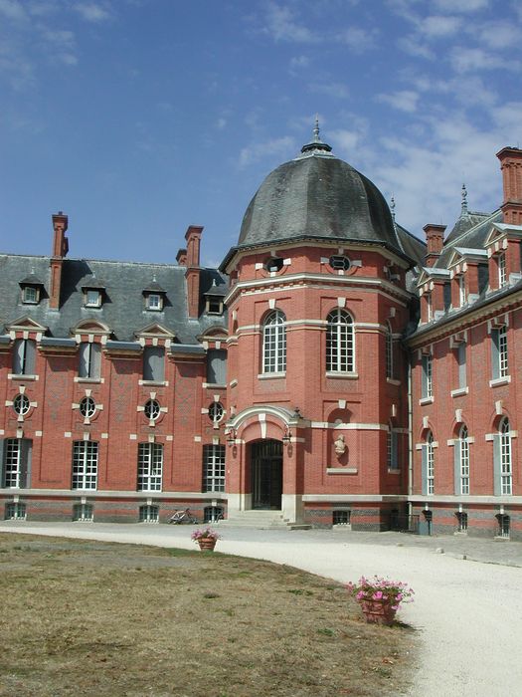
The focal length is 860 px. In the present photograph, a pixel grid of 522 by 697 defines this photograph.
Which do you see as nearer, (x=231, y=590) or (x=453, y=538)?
(x=231, y=590)

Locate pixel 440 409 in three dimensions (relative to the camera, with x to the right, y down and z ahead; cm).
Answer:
(724, 246, 3441)

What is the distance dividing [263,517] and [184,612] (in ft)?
74.7

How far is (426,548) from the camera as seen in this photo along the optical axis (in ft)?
84.9

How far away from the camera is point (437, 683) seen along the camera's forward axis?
8.93m

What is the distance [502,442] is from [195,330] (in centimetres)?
1821

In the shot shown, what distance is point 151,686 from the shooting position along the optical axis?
330 inches

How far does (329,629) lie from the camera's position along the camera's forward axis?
11.5 m

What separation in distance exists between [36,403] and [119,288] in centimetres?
755

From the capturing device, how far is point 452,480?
33.0 meters

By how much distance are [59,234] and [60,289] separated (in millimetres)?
2720

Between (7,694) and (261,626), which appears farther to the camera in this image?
(261,626)

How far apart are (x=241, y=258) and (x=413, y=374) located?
9190 mm

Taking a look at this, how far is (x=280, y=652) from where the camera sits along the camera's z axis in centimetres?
1005

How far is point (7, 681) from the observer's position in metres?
8.40

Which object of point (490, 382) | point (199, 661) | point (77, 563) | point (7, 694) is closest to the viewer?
point (7, 694)

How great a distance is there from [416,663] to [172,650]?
9.22 feet

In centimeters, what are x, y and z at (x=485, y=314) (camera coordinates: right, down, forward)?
(802, -122, 3052)

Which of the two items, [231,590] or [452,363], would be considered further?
[452,363]

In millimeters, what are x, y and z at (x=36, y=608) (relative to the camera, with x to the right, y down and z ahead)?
(-3261, 3773, 12414)

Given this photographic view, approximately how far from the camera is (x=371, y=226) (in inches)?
1459

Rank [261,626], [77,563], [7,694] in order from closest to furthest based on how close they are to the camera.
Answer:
[7,694] < [261,626] < [77,563]

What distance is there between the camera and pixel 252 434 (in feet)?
119
